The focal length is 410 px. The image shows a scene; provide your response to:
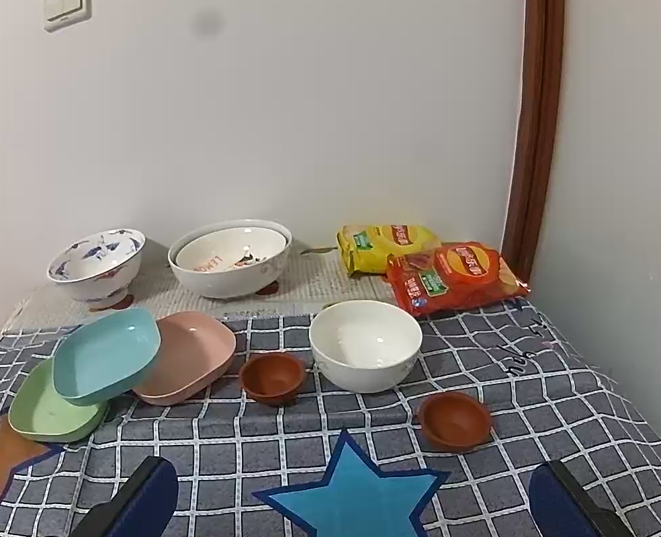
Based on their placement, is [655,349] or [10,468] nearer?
[10,468]

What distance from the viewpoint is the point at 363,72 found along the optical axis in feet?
2.117

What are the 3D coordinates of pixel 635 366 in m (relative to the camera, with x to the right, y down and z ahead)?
(0.455, 0.127, 0.484)

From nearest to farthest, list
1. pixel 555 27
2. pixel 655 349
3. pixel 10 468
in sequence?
pixel 10 468 → pixel 655 349 → pixel 555 27

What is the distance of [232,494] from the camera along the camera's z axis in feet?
1.052

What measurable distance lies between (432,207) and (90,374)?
63.5 cm

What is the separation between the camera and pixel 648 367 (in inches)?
17.88

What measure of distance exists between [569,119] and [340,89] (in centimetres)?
39.5

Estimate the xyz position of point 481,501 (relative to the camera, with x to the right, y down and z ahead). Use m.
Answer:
(0.132, 0.199, 0.302)

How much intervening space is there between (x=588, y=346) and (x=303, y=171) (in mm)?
575

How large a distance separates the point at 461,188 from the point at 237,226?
0.418 m

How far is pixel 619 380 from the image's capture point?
51.6cm

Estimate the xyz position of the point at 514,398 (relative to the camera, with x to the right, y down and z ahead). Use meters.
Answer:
(0.205, 0.140, 0.411)

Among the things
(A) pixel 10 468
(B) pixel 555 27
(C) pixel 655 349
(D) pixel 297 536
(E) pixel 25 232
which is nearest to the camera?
(D) pixel 297 536

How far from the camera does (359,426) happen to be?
1.256ft

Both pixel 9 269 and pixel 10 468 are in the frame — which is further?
pixel 9 269

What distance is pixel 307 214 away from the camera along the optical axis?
0.743 m

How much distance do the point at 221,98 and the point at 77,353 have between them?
0.447 meters

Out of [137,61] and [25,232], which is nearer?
[137,61]

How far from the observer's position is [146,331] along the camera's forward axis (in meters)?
0.461

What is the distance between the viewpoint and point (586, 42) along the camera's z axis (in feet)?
1.699

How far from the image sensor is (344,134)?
2.261 ft

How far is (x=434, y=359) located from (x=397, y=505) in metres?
0.202
